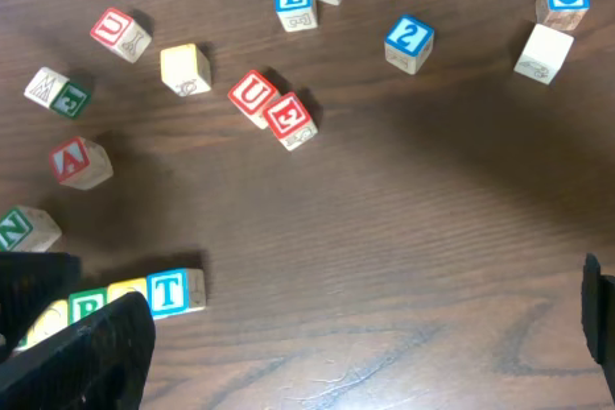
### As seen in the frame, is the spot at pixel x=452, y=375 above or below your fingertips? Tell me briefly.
In the frame, the spot at pixel x=452, y=375 is below the fingertips.

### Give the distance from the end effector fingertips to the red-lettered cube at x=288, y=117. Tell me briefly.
approx 0.254 m

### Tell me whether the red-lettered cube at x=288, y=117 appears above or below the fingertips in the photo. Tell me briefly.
In the photo, the red-lettered cube at x=288, y=117 is above the fingertips.

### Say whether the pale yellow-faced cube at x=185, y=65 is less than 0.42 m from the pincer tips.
yes

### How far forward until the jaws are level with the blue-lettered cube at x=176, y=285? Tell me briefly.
The blue-lettered cube at x=176, y=285 is 0.171 m ahead.

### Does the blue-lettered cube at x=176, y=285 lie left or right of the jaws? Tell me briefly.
Left, no doubt.

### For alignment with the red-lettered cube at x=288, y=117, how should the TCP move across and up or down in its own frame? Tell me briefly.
Move the gripper 0.058 m left and 0.029 m down.

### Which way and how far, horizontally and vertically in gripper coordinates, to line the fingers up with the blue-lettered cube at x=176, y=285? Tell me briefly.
Go 0.133 m left and 0.130 m down.

